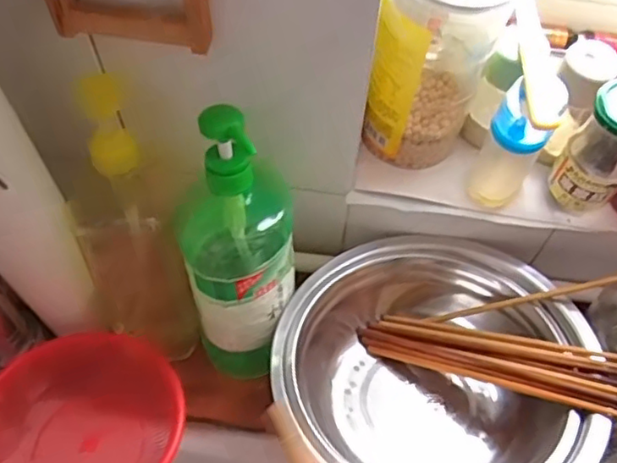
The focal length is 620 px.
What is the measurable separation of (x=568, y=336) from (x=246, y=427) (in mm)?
316

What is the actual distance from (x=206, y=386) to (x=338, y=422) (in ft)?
0.439

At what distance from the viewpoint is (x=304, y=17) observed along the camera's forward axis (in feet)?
1.349

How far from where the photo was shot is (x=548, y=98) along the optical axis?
504 millimetres

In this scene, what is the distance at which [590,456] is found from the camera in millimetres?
476

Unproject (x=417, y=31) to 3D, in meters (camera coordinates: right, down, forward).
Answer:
(0.080, -0.146, 0.459)

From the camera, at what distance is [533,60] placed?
51.7cm

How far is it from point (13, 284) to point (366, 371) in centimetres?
32.7

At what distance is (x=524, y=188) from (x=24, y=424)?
51.5 cm

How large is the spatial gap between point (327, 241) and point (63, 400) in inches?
11.89

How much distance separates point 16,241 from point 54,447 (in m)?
0.207

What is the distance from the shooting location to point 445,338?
1.935ft

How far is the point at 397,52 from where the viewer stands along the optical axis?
48.3 cm

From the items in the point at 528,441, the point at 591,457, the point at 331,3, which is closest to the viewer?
the point at 331,3

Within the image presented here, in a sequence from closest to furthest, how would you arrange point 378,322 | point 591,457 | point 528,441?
point 591,457, point 528,441, point 378,322

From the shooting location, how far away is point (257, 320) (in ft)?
1.795

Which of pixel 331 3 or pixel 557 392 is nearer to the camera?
pixel 331 3

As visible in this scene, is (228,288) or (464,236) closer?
(228,288)

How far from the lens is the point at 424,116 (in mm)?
561

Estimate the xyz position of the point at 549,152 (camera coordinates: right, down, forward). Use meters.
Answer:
(0.231, -0.075, 0.588)

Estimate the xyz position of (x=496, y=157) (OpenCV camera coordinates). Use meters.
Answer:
(0.172, -0.067, 0.563)

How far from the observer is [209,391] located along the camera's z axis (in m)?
0.600

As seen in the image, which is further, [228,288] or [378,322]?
[378,322]
